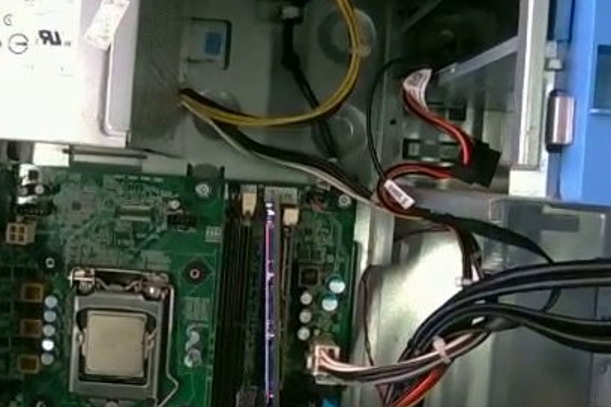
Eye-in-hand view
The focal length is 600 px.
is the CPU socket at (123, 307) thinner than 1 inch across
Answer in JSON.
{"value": false}
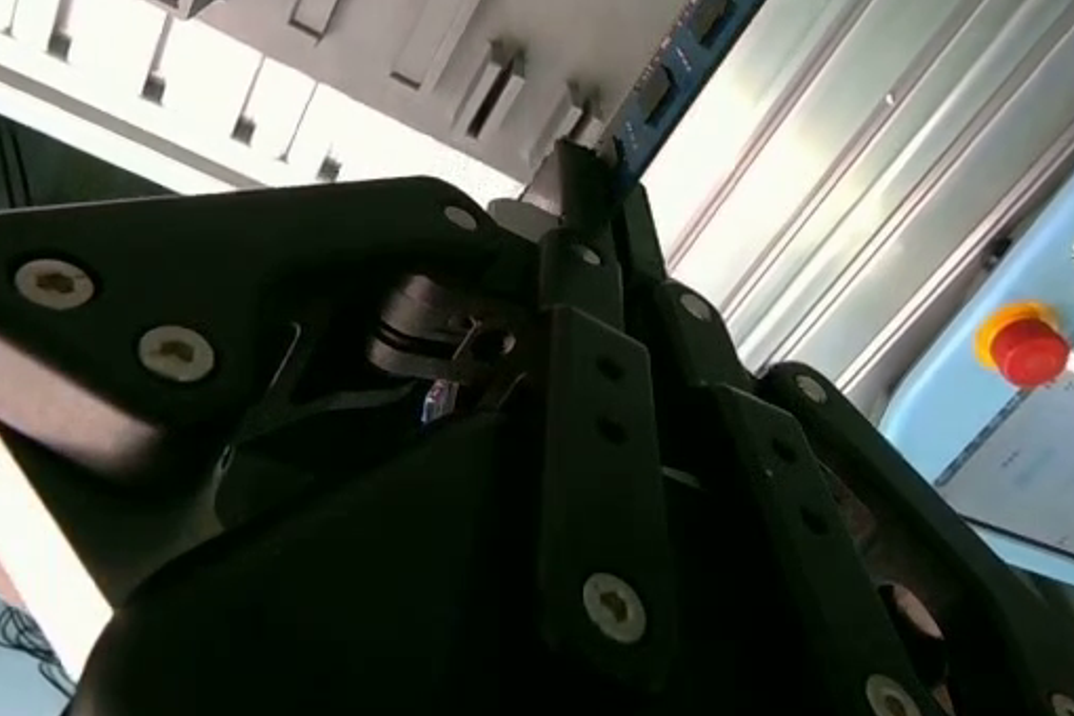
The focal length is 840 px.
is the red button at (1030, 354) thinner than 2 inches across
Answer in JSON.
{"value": true}
